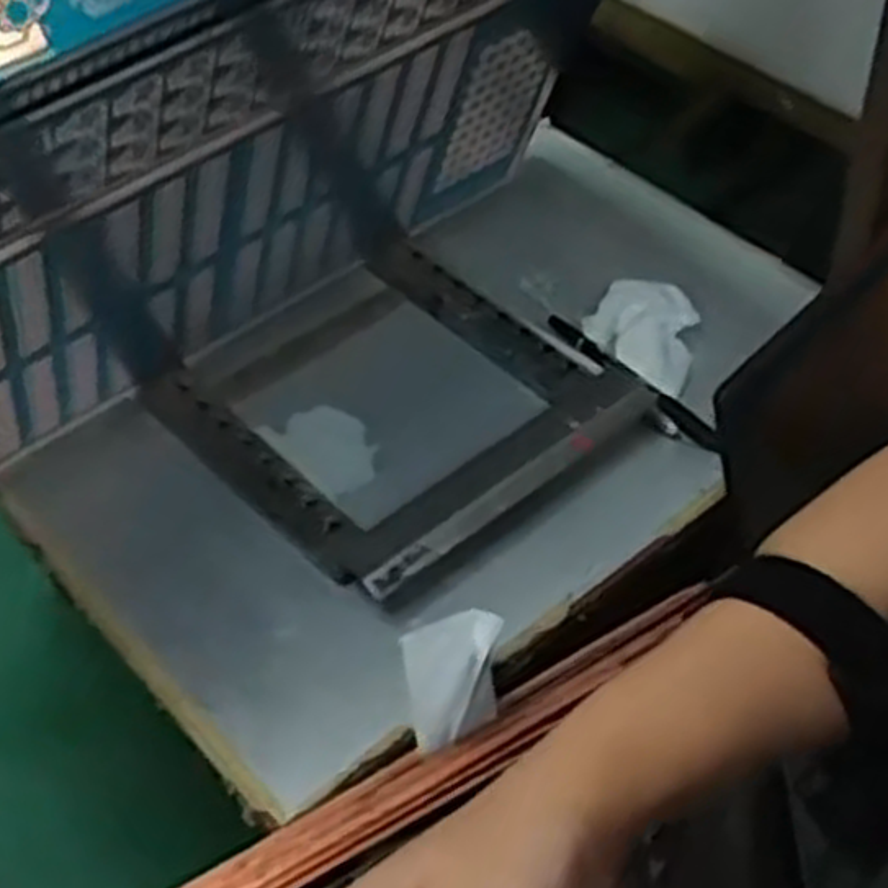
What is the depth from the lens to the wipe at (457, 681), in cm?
58.0
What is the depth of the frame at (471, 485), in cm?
72.3
